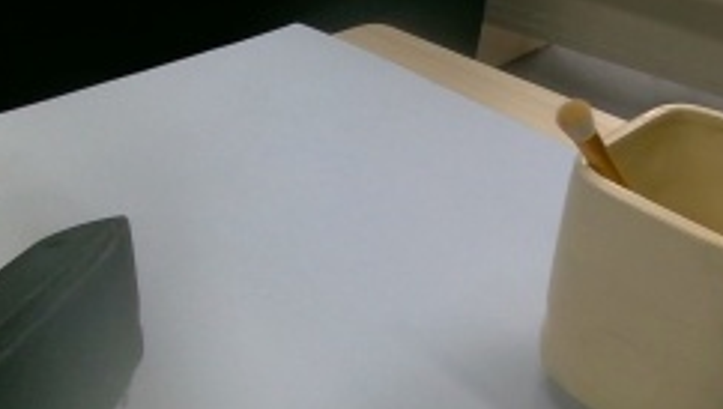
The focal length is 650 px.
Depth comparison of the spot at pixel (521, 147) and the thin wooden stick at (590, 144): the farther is the spot at pixel (521, 147).
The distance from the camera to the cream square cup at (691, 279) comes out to 20.0 cm.
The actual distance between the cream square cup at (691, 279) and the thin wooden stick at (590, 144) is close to 5.4 cm.
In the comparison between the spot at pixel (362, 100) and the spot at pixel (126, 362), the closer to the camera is the spot at pixel (126, 362).
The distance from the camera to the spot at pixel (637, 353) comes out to 22.9 cm.
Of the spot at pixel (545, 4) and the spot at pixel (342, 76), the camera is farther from the spot at pixel (545, 4).
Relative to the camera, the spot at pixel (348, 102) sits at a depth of 50.4 cm.
